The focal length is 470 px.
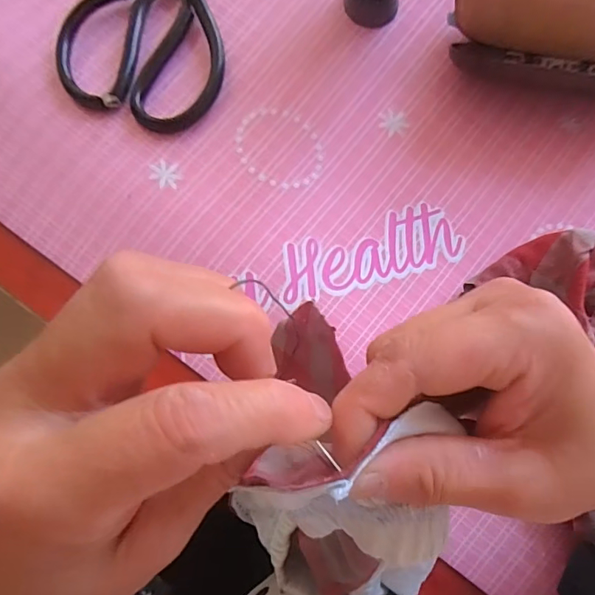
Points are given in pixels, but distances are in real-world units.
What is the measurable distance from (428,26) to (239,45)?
0.14m

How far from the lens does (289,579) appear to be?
28.3 cm

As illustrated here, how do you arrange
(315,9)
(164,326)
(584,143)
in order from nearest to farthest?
(164,326) < (584,143) < (315,9)

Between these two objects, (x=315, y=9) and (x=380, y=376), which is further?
(x=315, y=9)

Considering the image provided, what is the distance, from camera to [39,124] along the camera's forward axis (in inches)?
15.37

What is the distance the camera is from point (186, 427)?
10.7cm

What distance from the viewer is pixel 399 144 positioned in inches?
14.02

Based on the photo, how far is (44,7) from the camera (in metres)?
0.41

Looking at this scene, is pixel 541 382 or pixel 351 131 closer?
pixel 541 382

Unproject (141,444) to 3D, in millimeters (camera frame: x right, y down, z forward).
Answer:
(-33, 33, 107)

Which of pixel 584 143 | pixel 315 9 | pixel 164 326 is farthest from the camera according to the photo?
pixel 315 9

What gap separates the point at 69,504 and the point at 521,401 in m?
0.12

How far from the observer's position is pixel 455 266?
32.9 cm

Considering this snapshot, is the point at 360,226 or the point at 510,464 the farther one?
the point at 360,226

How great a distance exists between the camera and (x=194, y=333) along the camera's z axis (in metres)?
0.12

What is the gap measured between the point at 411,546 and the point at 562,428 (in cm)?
6.4

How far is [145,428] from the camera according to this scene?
10.7 centimetres

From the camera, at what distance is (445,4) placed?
37.6 cm

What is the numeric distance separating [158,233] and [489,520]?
29.8 cm

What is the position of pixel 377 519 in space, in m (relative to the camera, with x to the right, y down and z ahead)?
(0.027, 0.075, 0.146)

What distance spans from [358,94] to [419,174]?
0.07 meters

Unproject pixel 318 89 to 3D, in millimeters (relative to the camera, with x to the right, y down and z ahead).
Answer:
(21, -143, 374)

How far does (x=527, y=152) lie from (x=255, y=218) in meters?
0.20
